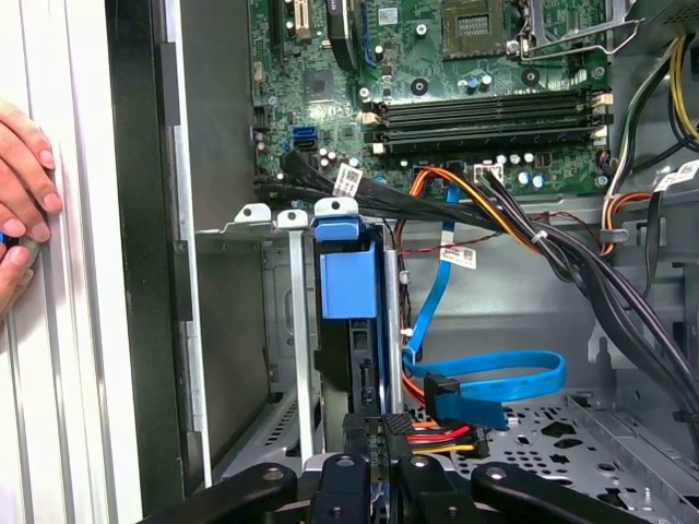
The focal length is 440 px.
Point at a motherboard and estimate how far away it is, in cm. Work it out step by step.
Position in the image: (389, 87)
Edge pixels: (253, 97), (609, 97)
Size in the image = 609 - 253 = 356 px
Actual size: about 23.9 cm
Distance from the camera = focal length * actual size / size in the image = 440 * 23.9 / 356 = 29.5 cm
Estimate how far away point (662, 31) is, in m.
0.265
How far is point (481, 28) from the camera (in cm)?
29.5
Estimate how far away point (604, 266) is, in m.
0.227
